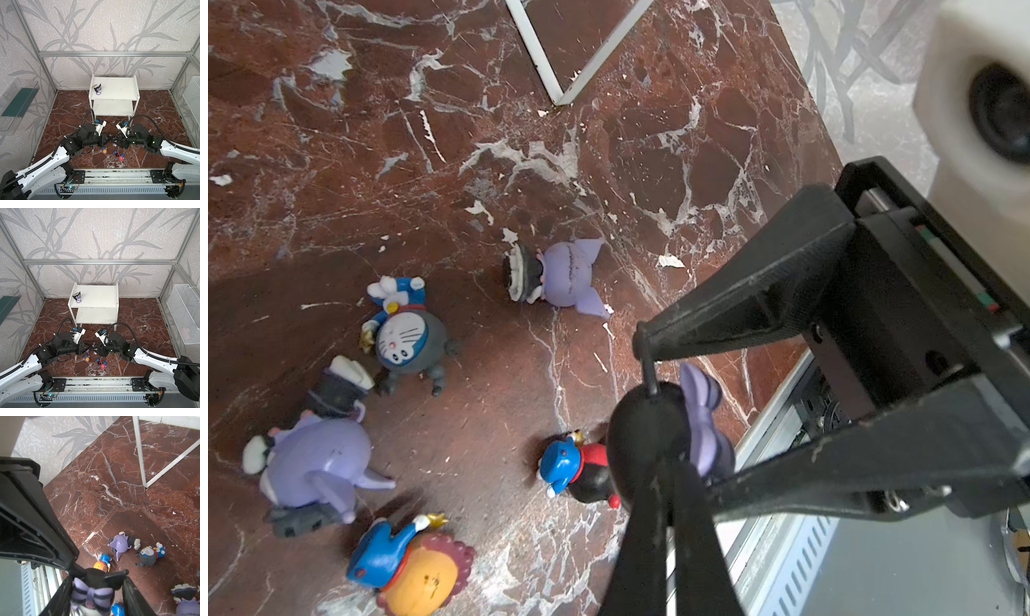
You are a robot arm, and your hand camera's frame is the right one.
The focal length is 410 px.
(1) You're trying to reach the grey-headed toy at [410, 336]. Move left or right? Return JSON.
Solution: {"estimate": "left"}
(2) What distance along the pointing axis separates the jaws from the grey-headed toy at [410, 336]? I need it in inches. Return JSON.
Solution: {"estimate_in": 3.7}
